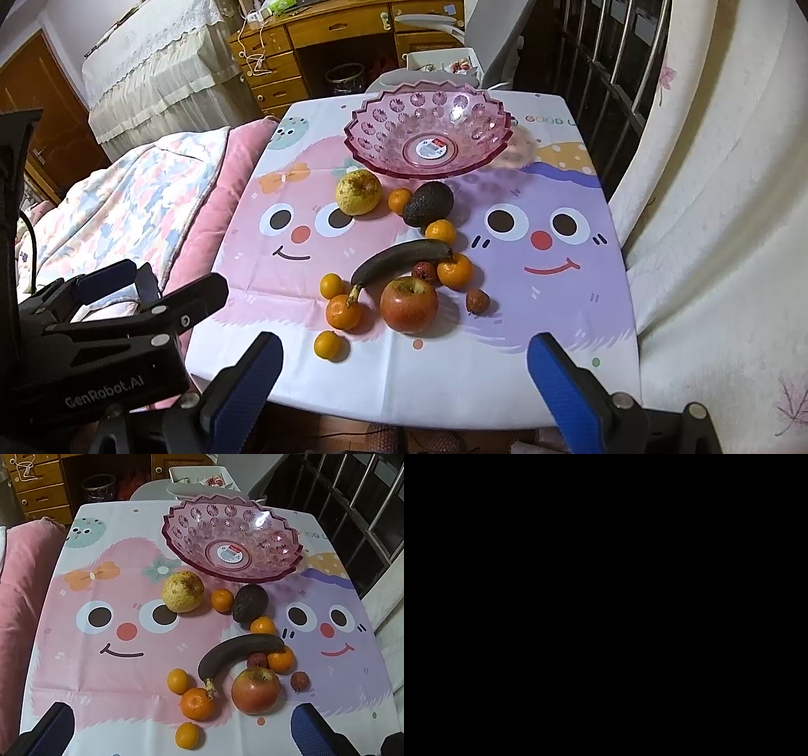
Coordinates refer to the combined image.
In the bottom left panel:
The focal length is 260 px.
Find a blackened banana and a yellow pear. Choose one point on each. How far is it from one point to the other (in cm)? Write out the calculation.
Blackened banana: at (238, 652), depth ≈ 37.9 cm
Yellow pear: at (182, 592), depth ≈ 39.7 cm
Difference across the image ≈ 12.4 cm
Depth difference = 39.7 - 37.9 = 1.8 cm
Distance = √(difference across the image² + depth difference²) = √(12.4² + 1.8²) = 12.5 cm
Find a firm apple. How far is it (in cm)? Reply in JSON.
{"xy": [255, 690], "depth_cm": 32.2}
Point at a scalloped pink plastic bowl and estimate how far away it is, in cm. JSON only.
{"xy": [232, 548], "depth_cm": 52.7}
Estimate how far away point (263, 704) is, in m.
0.324
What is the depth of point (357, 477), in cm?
53.4
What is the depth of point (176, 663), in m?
0.395
